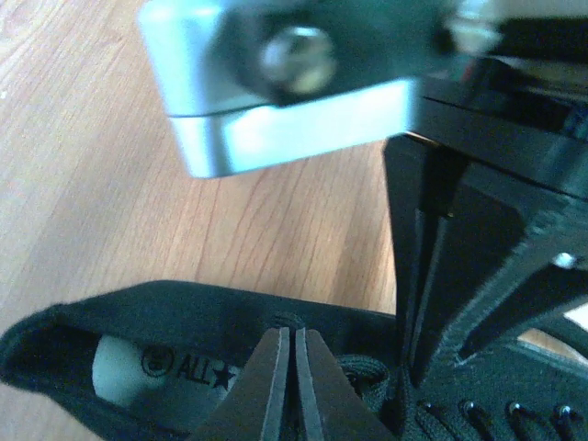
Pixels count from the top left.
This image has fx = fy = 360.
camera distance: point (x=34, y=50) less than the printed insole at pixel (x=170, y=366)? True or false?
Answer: False
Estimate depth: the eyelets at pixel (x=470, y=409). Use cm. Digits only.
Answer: 12.2
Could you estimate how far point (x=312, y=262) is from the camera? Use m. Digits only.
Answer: 0.184
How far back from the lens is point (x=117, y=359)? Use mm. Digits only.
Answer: 144
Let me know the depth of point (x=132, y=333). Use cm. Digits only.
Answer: 11.4
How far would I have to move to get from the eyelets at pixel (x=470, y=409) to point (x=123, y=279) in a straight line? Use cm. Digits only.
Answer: 16.2
